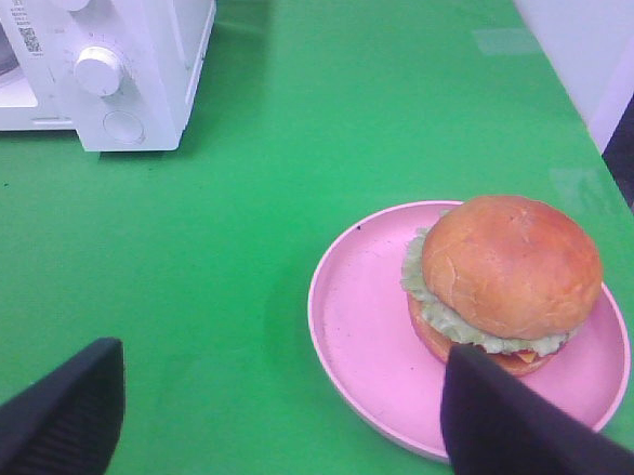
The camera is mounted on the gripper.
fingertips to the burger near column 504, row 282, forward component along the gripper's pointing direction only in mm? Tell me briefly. 165 mm forward.
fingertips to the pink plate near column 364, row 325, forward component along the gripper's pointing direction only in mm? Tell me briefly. 237 mm forward.
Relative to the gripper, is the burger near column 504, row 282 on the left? no
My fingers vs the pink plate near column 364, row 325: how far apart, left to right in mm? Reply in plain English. Roughly 59 mm to the right for the pink plate near column 364, row 325.
